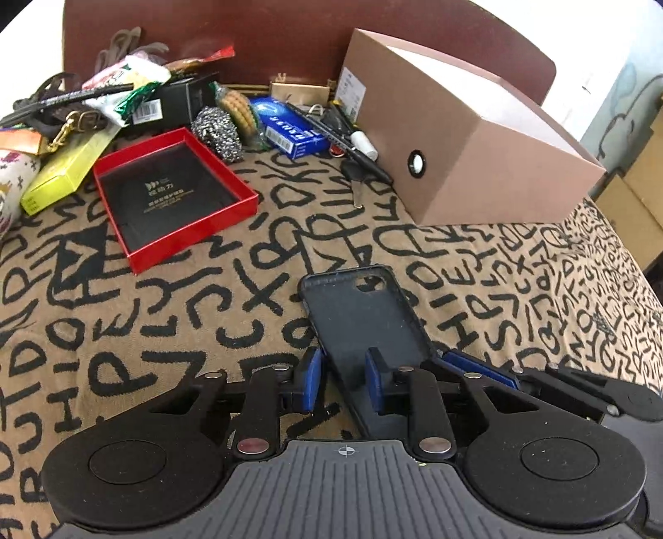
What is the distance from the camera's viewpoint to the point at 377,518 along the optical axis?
0.040 meters

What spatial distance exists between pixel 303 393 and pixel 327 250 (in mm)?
137

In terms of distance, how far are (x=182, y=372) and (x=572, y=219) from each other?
0.580 m

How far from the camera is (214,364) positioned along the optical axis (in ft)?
0.482

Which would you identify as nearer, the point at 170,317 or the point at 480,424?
the point at 480,424

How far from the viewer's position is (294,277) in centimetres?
19.6

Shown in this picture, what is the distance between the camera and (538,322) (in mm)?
238

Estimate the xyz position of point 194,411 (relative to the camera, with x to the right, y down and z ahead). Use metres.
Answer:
(-0.040, 0.034, 0.070)

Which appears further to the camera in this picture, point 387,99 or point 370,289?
point 387,99

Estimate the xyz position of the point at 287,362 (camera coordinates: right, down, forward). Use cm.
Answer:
(-3.0, 4.3, 16.0)

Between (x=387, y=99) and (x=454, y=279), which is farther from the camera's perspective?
(x=387, y=99)

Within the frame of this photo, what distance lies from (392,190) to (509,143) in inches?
4.87

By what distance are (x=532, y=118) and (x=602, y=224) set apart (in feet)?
0.948

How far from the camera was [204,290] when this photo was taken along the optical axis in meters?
0.171

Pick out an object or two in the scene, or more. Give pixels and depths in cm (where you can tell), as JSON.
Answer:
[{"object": "blue packet", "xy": [290, 132], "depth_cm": 27.8}, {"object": "yellow-green carton", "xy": [61, 174]}, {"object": "steel scourer", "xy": [217, 132], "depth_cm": 22.8}, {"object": "red-rimmed shallow box", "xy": [174, 195], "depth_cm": 20.8}, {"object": "marker pen", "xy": [362, 143], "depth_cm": 31.2}, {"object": "table", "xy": [518, 290], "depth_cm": 25.7}]

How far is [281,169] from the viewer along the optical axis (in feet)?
0.874

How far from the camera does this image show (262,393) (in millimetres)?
83

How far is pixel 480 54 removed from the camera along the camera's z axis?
38.3 cm
